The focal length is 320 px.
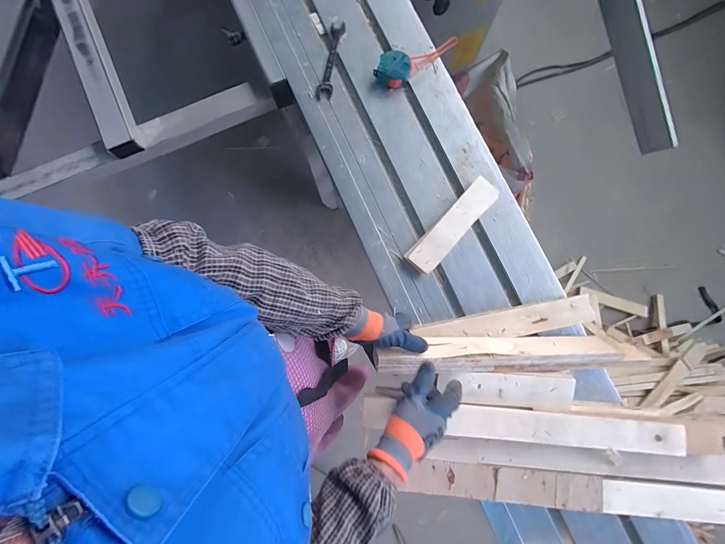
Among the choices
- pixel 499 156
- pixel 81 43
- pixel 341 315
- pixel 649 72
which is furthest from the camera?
pixel 499 156

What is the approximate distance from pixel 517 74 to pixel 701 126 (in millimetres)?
875

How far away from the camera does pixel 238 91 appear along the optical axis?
0.68 metres

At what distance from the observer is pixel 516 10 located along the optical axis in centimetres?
122.7

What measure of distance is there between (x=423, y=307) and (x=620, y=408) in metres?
0.38

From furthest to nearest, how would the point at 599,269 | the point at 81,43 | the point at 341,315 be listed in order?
1. the point at 599,269
2. the point at 81,43
3. the point at 341,315

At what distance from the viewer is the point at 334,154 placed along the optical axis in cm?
62.7

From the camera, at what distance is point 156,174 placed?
1150mm

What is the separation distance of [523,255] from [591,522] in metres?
0.47

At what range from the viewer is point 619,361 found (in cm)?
54.3

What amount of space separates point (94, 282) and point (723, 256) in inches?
82.95

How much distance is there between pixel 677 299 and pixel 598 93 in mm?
970

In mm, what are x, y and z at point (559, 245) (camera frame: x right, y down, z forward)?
(920, -122, 1478)

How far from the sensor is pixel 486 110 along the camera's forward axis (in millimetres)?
1177

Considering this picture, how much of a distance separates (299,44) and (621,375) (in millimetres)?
1475

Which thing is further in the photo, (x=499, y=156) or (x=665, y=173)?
(x=665, y=173)

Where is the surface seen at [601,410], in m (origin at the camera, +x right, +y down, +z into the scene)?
(0.408, 0.236, 0.539)

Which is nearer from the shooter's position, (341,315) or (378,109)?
(341,315)

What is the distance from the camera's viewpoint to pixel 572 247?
1447mm

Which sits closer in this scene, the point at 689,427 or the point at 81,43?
the point at 689,427

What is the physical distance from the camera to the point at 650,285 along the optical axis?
53.20 inches

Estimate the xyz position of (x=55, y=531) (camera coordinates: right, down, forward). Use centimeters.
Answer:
(-10.5, 8.9, 10.8)

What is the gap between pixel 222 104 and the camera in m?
0.68
